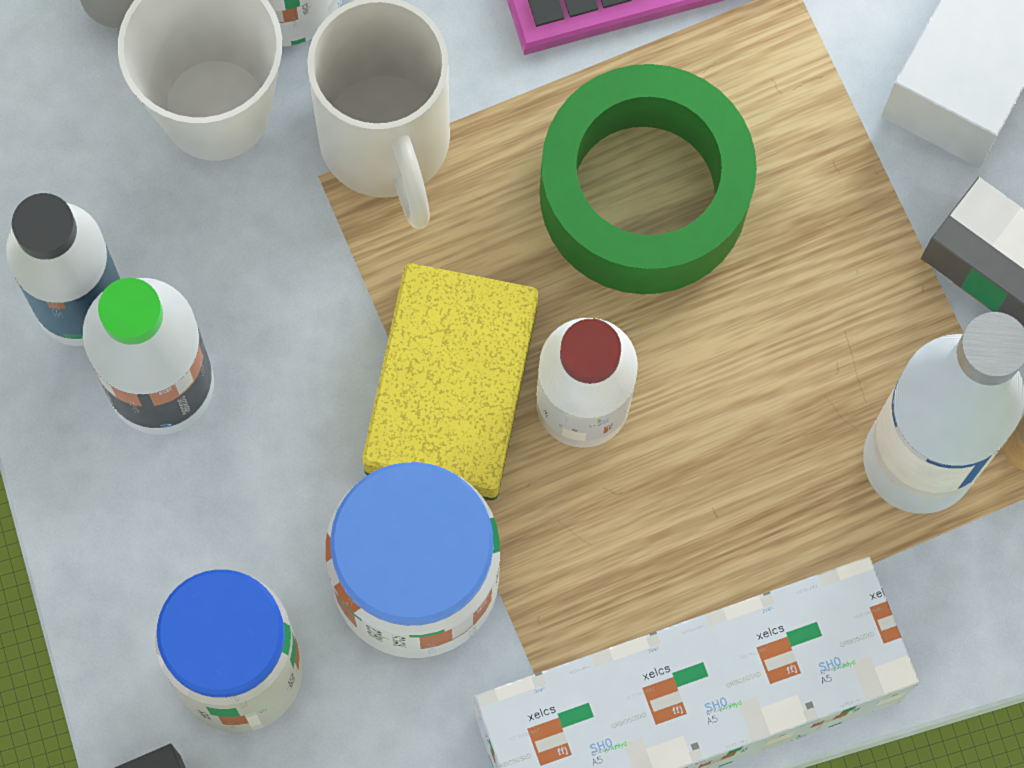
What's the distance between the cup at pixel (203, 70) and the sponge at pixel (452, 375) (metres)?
0.22
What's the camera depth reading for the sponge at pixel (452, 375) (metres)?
1.52
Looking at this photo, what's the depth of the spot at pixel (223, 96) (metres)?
1.59
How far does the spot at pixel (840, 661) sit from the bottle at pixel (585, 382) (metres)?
0.19
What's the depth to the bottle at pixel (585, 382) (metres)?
1.45
